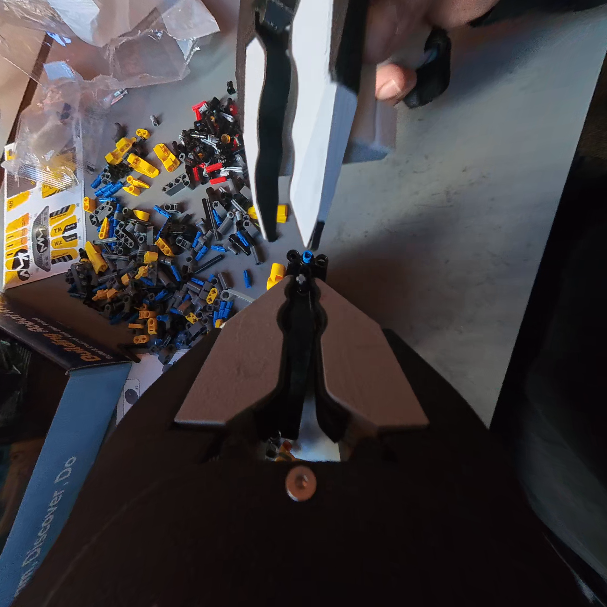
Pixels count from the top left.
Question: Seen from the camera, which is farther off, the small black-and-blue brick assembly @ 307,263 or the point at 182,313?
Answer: the point at 182,313

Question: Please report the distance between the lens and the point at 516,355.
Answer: 17.7 cm

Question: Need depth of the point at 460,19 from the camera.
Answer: 13.7 cm

